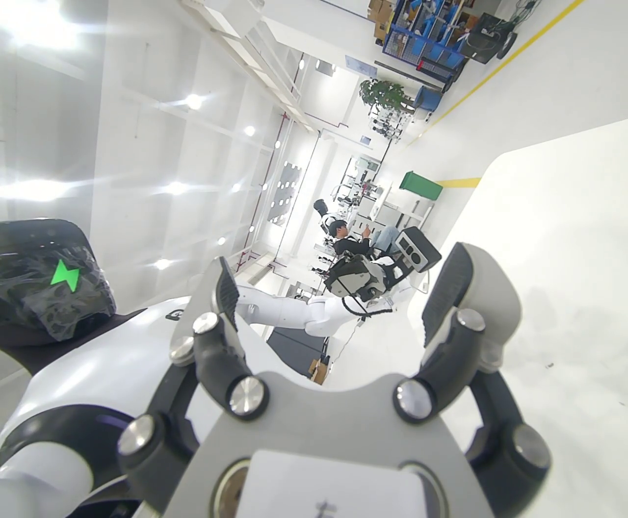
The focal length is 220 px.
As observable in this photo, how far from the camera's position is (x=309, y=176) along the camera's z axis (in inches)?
279.76

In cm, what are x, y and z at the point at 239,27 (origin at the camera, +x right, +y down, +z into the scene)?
(-155.2, -354.6, 362.6)

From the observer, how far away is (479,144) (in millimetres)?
2271

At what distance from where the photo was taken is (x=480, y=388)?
0.069 meters

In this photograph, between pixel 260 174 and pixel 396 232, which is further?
pixel 260 174

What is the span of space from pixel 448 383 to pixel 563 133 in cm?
199.6

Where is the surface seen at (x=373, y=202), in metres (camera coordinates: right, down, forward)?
(0.689, -0.663, 3.718)

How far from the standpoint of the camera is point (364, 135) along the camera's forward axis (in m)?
6.648

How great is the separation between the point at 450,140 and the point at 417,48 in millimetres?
1972

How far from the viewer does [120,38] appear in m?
3.027

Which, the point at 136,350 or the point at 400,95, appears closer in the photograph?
the point at 136,350

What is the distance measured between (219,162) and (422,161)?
4584mm

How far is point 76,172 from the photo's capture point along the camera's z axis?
307.4 cm

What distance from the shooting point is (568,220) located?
1.233 ft

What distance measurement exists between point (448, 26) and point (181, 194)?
18.421 ft

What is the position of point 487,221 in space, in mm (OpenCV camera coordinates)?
(411, -54, 580)

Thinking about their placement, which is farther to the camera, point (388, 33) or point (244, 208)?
point (244, 208)

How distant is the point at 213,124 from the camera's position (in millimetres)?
4759

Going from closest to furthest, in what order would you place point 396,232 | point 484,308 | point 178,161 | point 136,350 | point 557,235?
1. point 484,308
2. point 136,350
3. point 557,235
4. point 396,232
5. point 178,161

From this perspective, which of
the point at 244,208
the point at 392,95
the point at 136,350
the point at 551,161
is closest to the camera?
the point at 136,350

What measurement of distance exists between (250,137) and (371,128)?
3478 mm

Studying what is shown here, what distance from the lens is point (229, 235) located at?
632.2cm

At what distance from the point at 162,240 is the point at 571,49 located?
6.250 metres
